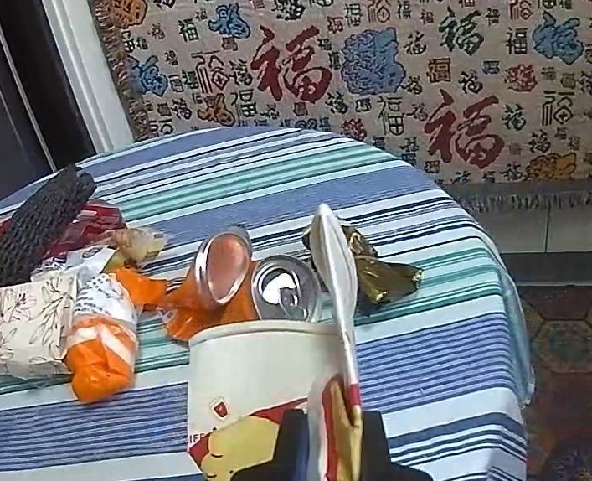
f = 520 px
1. Depth check: is the spot at x=370, y=300 in front of the spot at x=487, y=153 from the camera's point of view? Answer in JSON.
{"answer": true}
2. Report the depth value at the spot at x=12, y=272. Answer in centimeters. Roughly is fine. Answer in JSON.
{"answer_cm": 34}
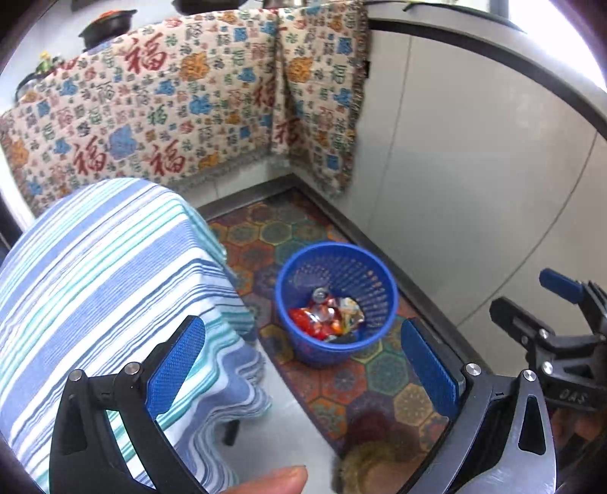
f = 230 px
3. Depth check: is the spot at x=471, y=388 in front of the spot at x=327, y=83 from the camera's point of view? Answer in JSON.
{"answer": true}
4. Report the depth value at the spot at x=230, y=181. Answer in centimeters. Roughly is fine. Answer in JSON.
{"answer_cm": 84}
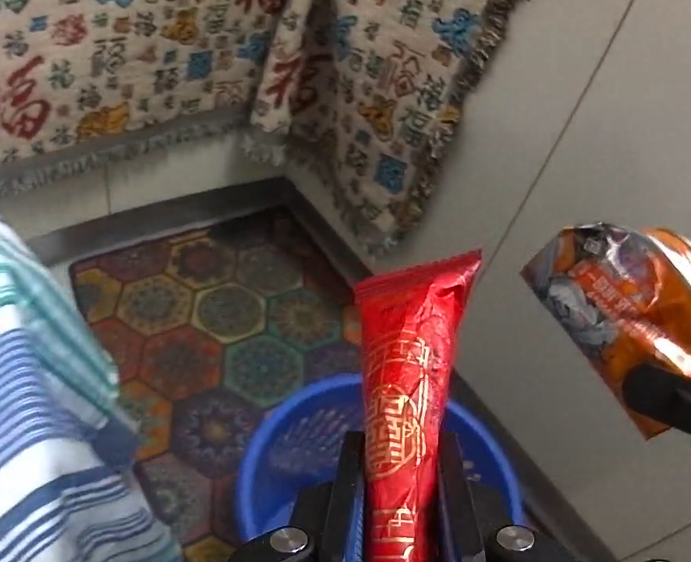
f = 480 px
5. Depth check: is the spot at x=161, y=44 in front of the spot at x=635, y=492 from the camera's point of view? Answer in JSON.
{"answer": false}
6. Report the depth value at the spot at x=210, y=350. Answer in centimeters. Roughly is fine. Answer in JSON.
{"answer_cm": 71}
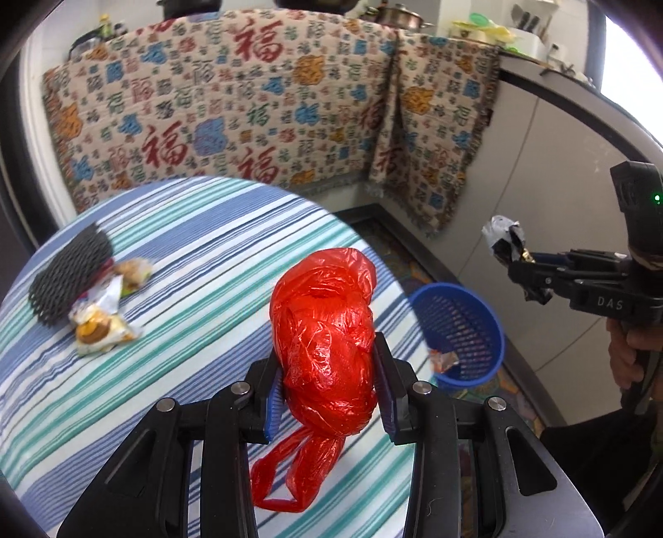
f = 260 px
7. Depth check: is the spot at x=408, y=393 in front of the spot at x=151, y=285 from the camera's point of view? Answer in JSON.
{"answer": true}
8. Report the depth value at the spot at x=407, y=257. Answer in centimeters. Roughly is fine. Answer in JSON.
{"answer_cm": 96}
